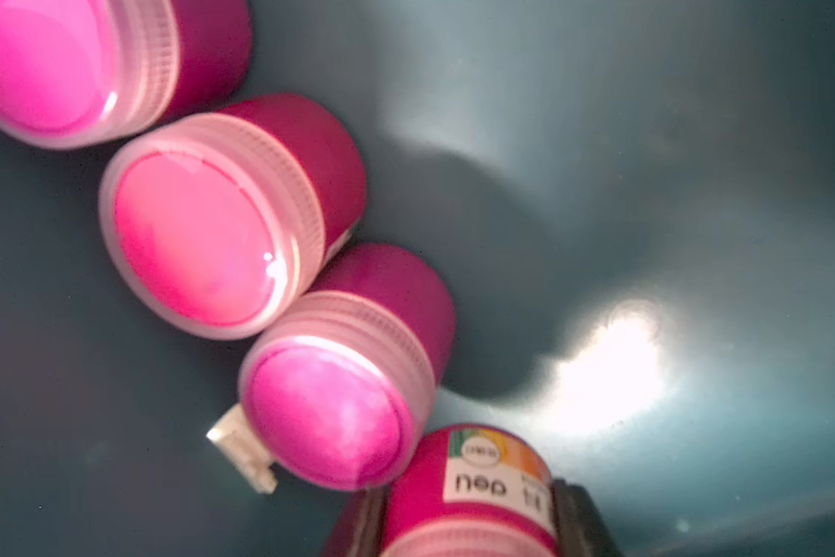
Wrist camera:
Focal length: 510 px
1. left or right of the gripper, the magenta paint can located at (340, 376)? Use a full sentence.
The magenta paint can located at (340, 376) is positioned to the gripper's left.
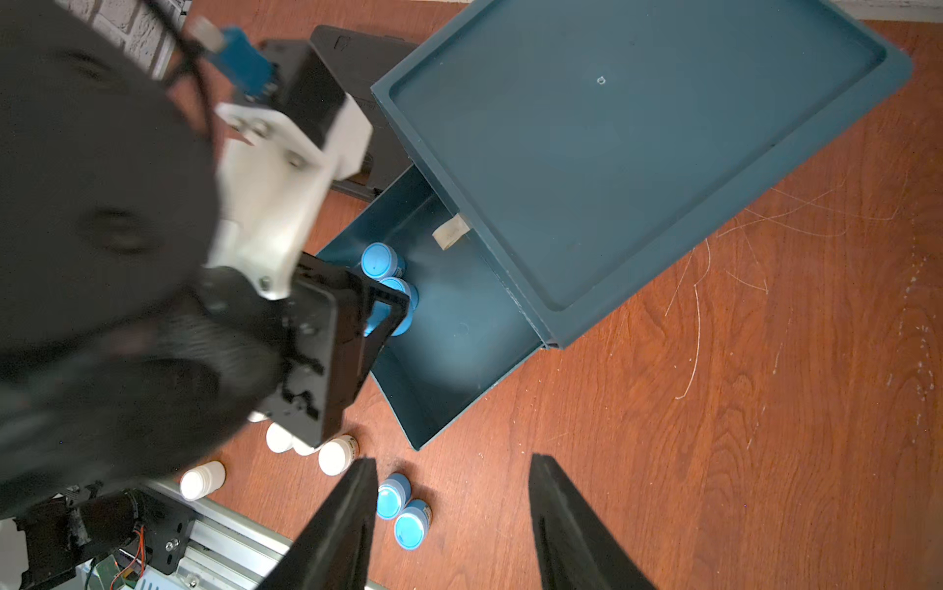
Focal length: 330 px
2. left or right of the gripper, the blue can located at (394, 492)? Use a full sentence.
The blue can located at (394, 492) is positioned to the gripper's left.
